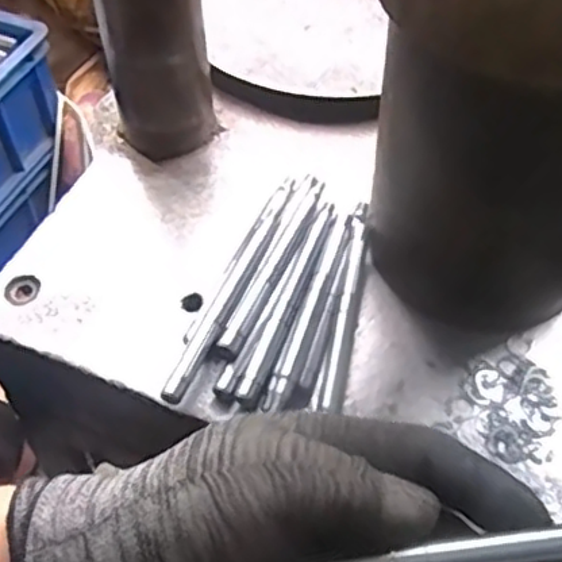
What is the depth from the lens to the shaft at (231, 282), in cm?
45.6
